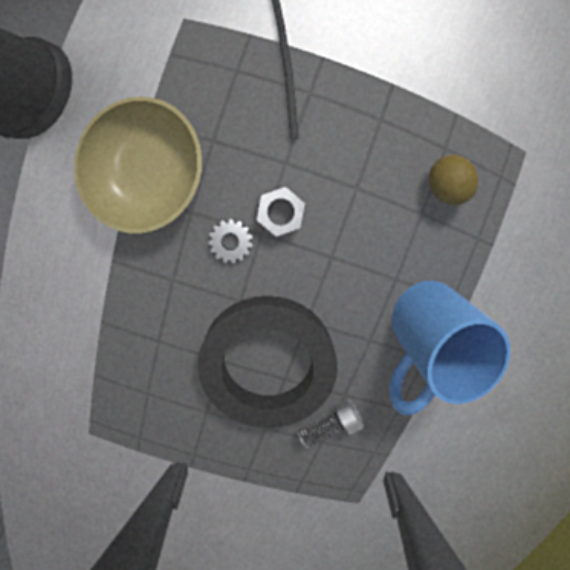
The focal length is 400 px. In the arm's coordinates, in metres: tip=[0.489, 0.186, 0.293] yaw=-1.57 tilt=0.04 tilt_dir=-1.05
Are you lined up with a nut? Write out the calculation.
Nut: at (280, 226)
Where the gripper would land: (278, 266)
Error right in the image ≈ 0.000 m
Error up in the image ≈ 0.035 m
Image right, in the arm's axes = (cos(yaw), sin(yaw)) = (cos(-1.57), sin(-1.57)) = (0.001, -1.000)
Image up, in the arm's axes = (-sin(yaw), cos(yaw)) = (1.000, 0.001)
Move = error right · image right + error up · image up = 0.000 · (0.001, -1.000) + 0.035 · (1.000, 0.001) = (0.035, 0.000) m
New position = tip + move = (0.489, 0.186) + (0.035, 0.000) = (0.524, 0.186) m
Distance to move = √(0.035² + 0.000²) = 0.035 m
Lined up (within 0.02 m)? 0.035 ≥ 0.02, so no
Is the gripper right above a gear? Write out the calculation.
Gear: at (222, 248)
Where the gripper would land: (278, 266)
Error right in the image ≈ -0.044 m
Error up in the image ≈ 0.015 m
Image right, in the arm's axes = (cos(yaw), sin(yaw)) = (cos(-1.57), sin(-1.57)) = (0.001, -1.000)
Image up, in the arm's axes = (-sin(yaw), cos(yaw)) = (1.000, 0.001)
Move = error right · image right + error up · image up = -0.044 · (0.001, -1.000) + 0.015 · (1.000, 0.001) = (0.015, 0.044) m
New position = tip + move = (0.489, 0.186) + (0.015, 0.044) = (0.504, 0.230) m
Distance to move = √(0.015² + 0.044²) = 0.046 m
Lined up (within 0.02 m)? 0.046 ≥ 0.02, so no
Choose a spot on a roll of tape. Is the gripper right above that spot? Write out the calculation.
Roll of tape: at (265, 404)
Where the gripper would land: (278, 266)
Error right in the image ≈ -0.007 m
Error up in the image ≈ -0.120 m
Image right, in the arm's axes = (cos(yaw), sin(yaw)) = (cos(-1.57), sin(-1.57)) = (0.001, -1.000)
Image up, in the arm's axes = (-sin(yaw), cos(yaw)) = (1.000, 0.001)
Move = error right · image right + error up · image up = -0.007 · (0.001, -1.000) + (-0.120) · (1.000, 0.001) = (-0.120, 0.007) m
New position = tip + move = (0.489, 0.186) + (-0.120, 0.007) = (0.369, 0.193) m
Distance to move = √((-0.120)² + 0.007²) = 0.120 m
Lined up (within 0.02 m)? 0.120 ≥ 0.02, so no
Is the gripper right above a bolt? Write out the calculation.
Bolt: at (332, 424)
Where the gripper would land: (278, 266)
Error right in the image ≈ 0.054 m
Error up in the image ≈ -0.136 m
Image right, in the arm's axes = (cos(yaw), sin(yaw)) = (cos(-1.57), sin(-1.57)) = (0.001, -1.000)
Image up, in the arm's axes = (-sin(yaw), cos(yaw)) = (1.000, 0.001)
Move = error right · image right + error up · image up = 0.054 · (0.001, -1.000) + (-0.136) · (1.000, 0.001) = (-0.136, -0.054) m
New position = tip + move = (0.489, 0.186) + (-0.136, -0.054) = (0.353, 0.132) m
Distance to move = √((-0.136)² + (-0.054)²) = 0.146 m
Lined up (within 0.02 m)? 0.146 ≥ 0.02, so no
